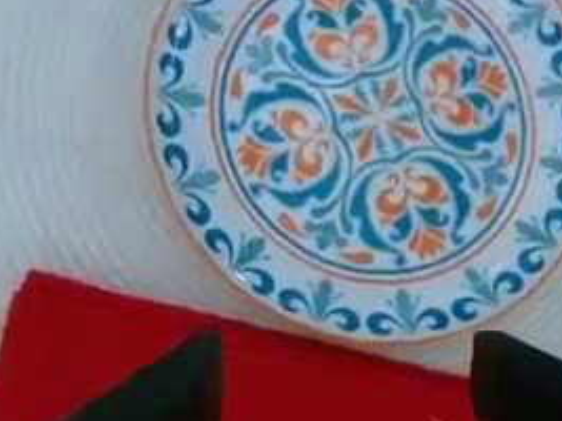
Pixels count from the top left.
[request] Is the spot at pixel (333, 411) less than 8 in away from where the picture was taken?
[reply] nope
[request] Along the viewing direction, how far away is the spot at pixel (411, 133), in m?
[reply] It's roughly 0.313 m from the lens.
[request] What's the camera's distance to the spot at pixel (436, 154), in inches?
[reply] Around 12.3 in.
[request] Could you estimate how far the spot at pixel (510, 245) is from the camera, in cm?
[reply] 30.5 cm.
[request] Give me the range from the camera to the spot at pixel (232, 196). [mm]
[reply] The depth is 291 mm.
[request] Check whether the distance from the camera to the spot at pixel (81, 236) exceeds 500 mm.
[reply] nope
